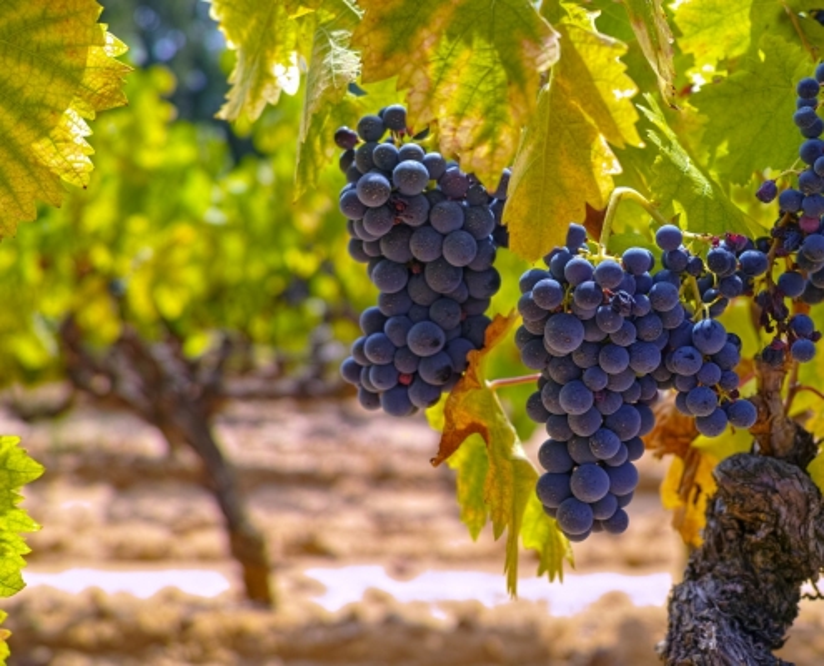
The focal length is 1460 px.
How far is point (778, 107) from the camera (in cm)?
87.6
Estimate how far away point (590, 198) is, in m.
0.775
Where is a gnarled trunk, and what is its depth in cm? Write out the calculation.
Location: (177, 420)
Edge pixels: (70, 317), (273, 600)
Size in the image = √((273 − 70)² + (600 − 317)²) = 348 px
Actual size ≈ 68.3 cm
Distance from the camera = focal length × actual size ÷ size in the image = 1460 × 68.3 ÷ 348 = 286.5 cm
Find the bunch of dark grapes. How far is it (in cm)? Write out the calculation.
Location: (623, 365)
Edge pixels: (563, 528), (673, 228)
Size in the image = √((673 − 563)² + (528 − 228)²) = 320 px
Actual size ≈ 17.3 cm
Distance from the camera = focal length × actual size ÷ size in the image = 1460 × 17.3 ÷ 320 = 78.9 cm
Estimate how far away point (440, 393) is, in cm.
88.7
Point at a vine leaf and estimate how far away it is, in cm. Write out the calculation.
Location: (495, 467)
Edge pixels: (471, 353), (515, 593)
Size in the image = √((515 − 471)² + (593 − 353)²) = 244 px
Actual size ≈ 14.2 cm
Distance from the camera = focal length × actual size ÷ size in the image = 1460 × 14.2 ÷ 244 = 85.0 cm
